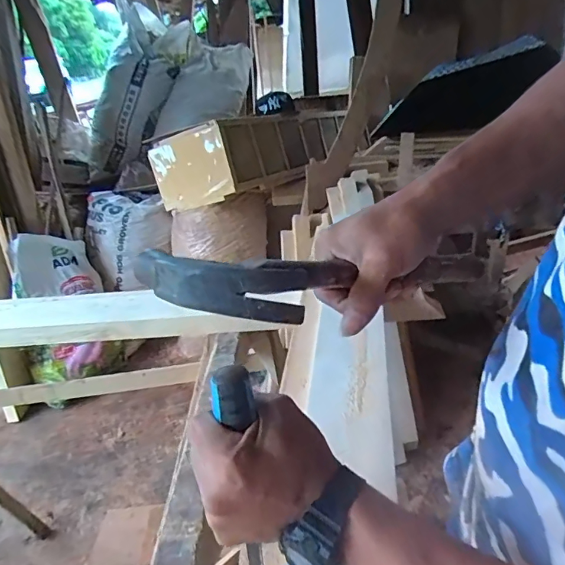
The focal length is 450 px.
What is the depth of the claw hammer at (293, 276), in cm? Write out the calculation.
Edges: (134, 272), (478, 278)
Real span parallel to the image plane: about 27.5 cm
Apparent span = sqrt((478 - 134)^2 + (278 - 272)^2) = 344 px
Depth = focal length * real span / apparent span = 450 * 27.5 / 344 = 36.0 cm
